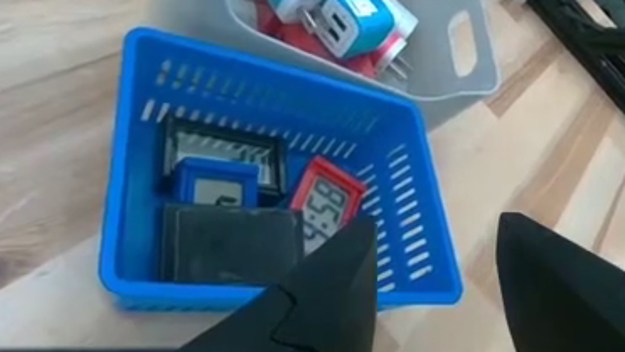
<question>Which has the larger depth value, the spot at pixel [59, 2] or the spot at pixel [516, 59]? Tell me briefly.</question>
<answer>The spot at pixel [516, 59].</answer>
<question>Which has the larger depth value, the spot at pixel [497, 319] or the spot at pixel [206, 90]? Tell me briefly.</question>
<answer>The spot at pixel [497, 319].</answer>
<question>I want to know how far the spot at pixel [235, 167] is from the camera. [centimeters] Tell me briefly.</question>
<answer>About 25.5 cm from the camera.</answer>
